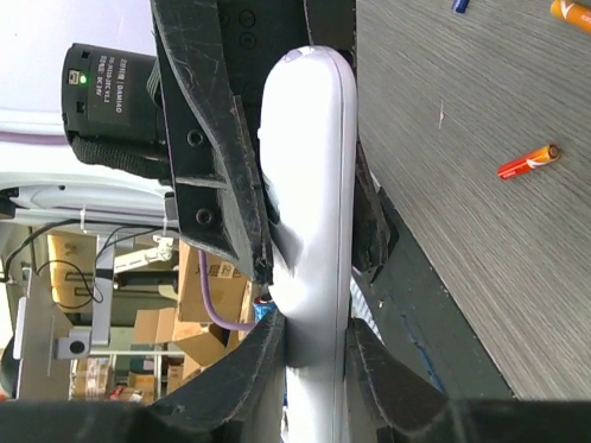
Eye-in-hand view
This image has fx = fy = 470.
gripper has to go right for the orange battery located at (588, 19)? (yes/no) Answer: Yes
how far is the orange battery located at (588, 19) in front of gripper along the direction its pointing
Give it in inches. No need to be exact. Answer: Roughly 7 in.
